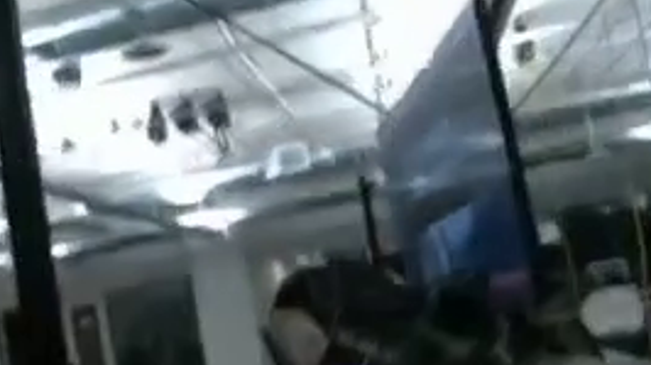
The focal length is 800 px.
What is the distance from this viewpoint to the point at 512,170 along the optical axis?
1.12 m

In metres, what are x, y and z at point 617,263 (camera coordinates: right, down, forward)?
(1.834, 0.538, 5.469)

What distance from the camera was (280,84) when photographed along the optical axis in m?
5.38

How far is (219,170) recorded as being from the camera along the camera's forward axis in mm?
5220

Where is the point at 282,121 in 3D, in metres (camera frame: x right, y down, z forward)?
(-0.299, -0.394, 5.359)

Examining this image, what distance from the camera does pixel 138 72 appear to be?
197.25 inches

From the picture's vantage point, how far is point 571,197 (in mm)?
5509

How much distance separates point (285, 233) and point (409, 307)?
4578 millimetres

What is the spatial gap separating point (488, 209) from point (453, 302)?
1.848 ft

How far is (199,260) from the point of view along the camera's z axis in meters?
5.09

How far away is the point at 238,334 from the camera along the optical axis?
5.04 m

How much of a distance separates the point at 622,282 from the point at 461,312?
5.14 meters

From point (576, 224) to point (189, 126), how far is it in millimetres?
2567

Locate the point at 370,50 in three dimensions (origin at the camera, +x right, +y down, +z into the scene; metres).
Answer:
(0.250, -0.798, 5.153)

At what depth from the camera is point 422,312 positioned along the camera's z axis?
2.255 feet

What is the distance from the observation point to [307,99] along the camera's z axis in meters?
5.41

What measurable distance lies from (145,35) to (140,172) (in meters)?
1.19

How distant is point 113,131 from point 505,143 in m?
4.29
